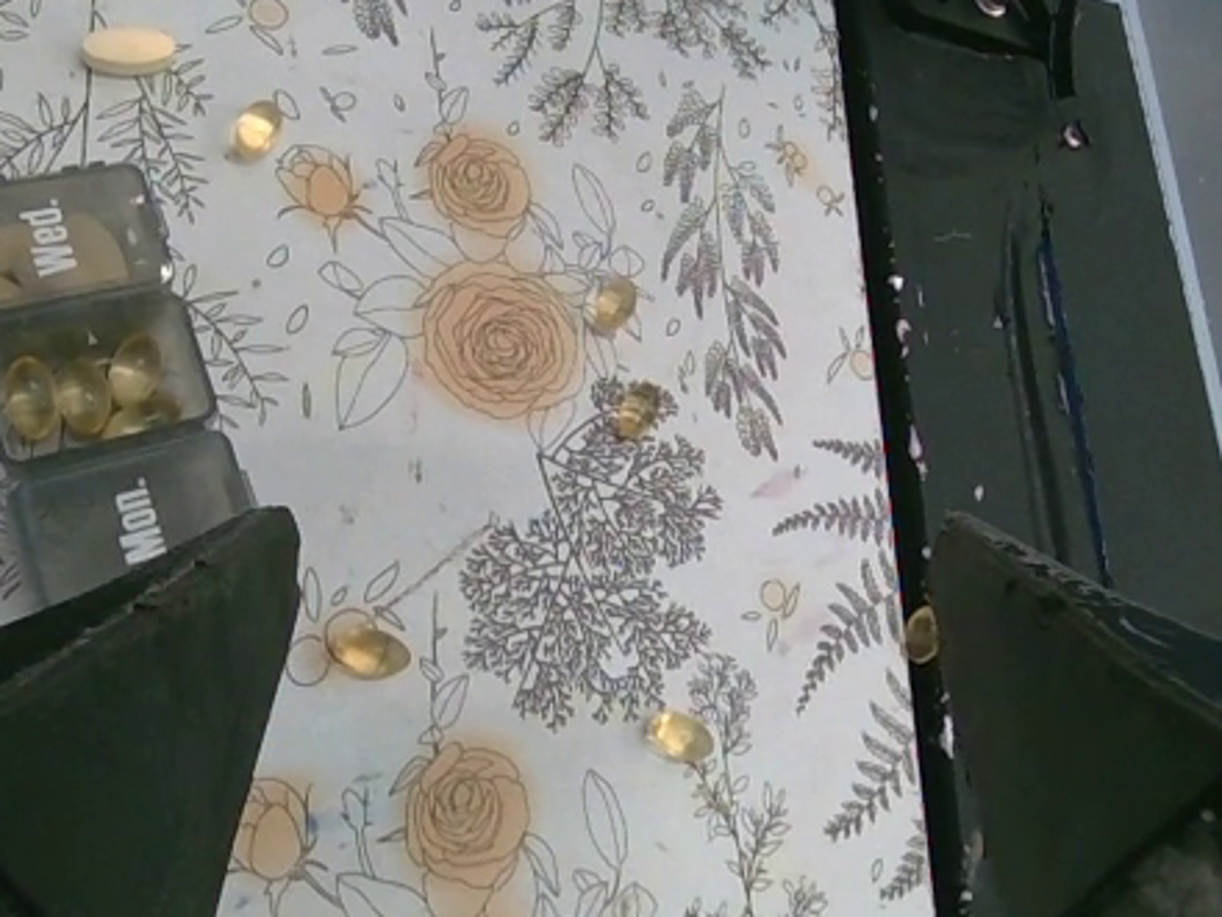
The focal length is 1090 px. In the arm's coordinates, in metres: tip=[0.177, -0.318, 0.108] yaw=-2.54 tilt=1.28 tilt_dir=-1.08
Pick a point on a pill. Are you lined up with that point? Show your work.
Pill: pixel (120, 51)
Spot straight below the gripper: (445, 650)
Gap right in the picture ≈ -0.086 m
Gap up in the picture ≈ 0.122 m
Picture right, in the arm's axes = (cos(yaw), sin(yaw)) = (cos(-2.54), sin(-2.54)) = (-0.824, -0.566)
Picture up, in the arm's axes = (-sin(yaw), cos(yaw)) = (0.566, -0.824)
Move = gap right × picture right + gap up × picture up = -0.086 × (-0.824, -0.566) + 0.122 × (0.566, -0.824) = (0.140, -0.052) m
Target = tip + move = (0.177, -0.318) + (0.140, -0.052) = (0.317, -0.370) m
Distance to move = √(0.140² + (-0.052)²) = 0.149 m
Lined up (within 0.02 m)? 0.149 ≥ 0.02, so no
